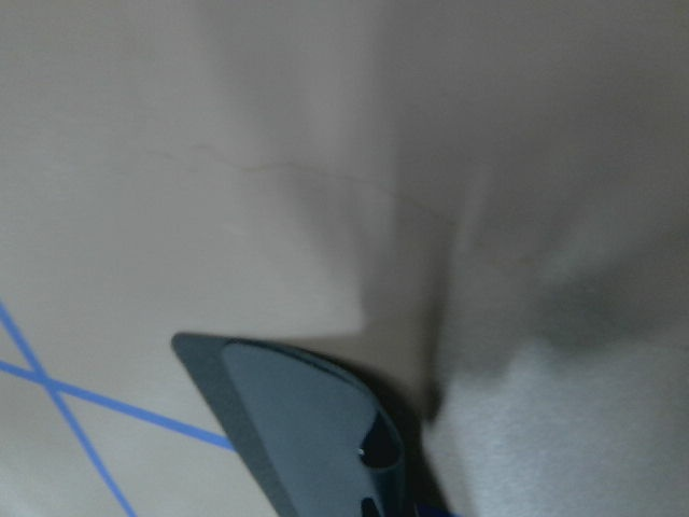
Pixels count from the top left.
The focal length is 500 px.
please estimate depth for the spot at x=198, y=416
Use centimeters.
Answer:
24.3 cm
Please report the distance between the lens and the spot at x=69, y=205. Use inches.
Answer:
7.3 in
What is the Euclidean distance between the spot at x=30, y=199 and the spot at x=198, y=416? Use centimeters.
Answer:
12.3 cm
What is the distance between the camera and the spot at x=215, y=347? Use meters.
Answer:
0.204 m
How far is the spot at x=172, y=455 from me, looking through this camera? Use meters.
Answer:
0.282 m
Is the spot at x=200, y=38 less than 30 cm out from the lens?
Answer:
Yes
